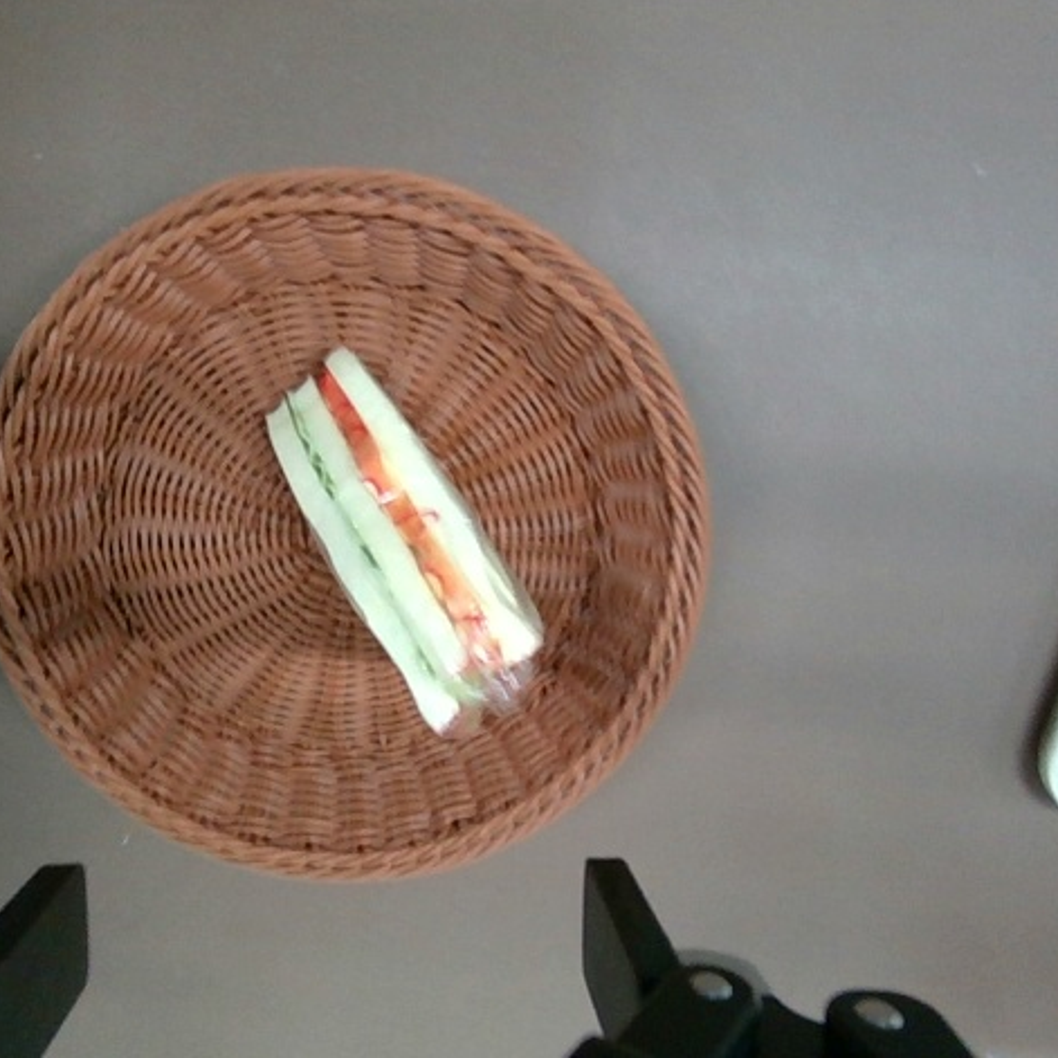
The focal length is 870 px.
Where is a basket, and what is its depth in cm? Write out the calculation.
Position in the image: (140, 722)
Opposite edges: (339, 171), (339, 879)
Size in the image = 879 - 171 = 708 px
Real size ~ 29.1 cm
Distance from the camera = focal length * real size / size in the image = 870 * 29.1 / 708 = 35.8 cm
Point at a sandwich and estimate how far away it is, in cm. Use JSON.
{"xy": [403, 544], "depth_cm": 30.5}
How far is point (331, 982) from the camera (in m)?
0.457
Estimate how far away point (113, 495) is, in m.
0.378
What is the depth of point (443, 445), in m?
0.374
